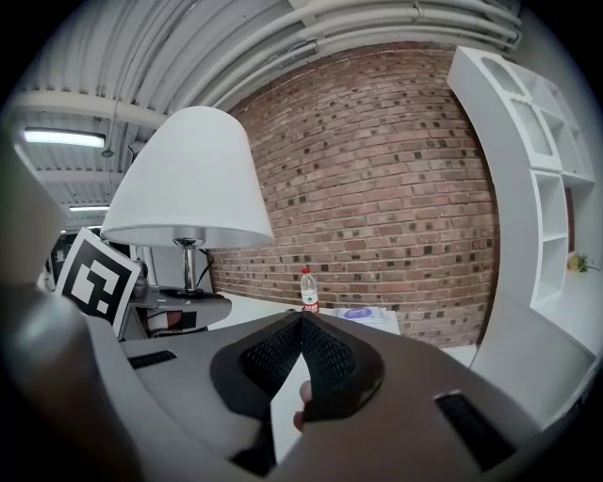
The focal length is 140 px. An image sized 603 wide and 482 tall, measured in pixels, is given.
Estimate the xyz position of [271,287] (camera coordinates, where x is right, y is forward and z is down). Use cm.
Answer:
(-20.8, 96.7, 32.2)

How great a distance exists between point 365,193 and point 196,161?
71.2 centimetres

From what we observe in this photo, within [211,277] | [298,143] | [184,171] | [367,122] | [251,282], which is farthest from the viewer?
[211,277]

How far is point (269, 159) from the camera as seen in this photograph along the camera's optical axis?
2.902ft

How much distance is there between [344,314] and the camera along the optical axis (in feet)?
1.748

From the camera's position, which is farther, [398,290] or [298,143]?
[298,143]

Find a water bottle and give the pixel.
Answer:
[308, 291]

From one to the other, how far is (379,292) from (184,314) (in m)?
0.779

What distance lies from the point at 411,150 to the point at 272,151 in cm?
82.9

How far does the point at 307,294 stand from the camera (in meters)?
0.541

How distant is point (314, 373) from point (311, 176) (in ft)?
2.736

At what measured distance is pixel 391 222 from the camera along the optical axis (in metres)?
0.614

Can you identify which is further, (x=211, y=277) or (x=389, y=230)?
(x=211, y=277)

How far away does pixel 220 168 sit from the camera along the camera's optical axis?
0.116 metres

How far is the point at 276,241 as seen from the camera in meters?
0.912

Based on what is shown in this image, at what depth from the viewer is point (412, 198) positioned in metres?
0.559

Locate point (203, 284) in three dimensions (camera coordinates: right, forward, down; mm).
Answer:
(-916, 1160, 403)

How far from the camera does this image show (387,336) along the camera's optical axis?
0.213 feet
